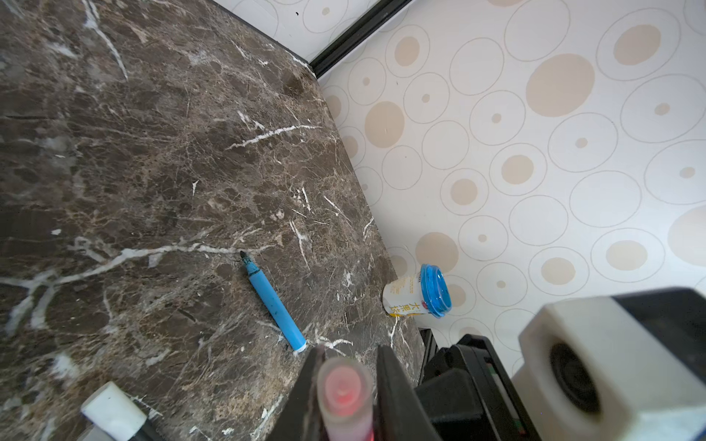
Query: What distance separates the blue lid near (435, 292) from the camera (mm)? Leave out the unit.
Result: 443
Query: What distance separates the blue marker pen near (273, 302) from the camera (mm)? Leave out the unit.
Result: 262
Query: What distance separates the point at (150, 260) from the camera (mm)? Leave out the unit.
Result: 194
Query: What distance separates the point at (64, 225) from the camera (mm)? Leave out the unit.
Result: 161
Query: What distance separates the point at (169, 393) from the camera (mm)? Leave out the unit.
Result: 177
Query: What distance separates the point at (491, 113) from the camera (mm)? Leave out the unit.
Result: 532
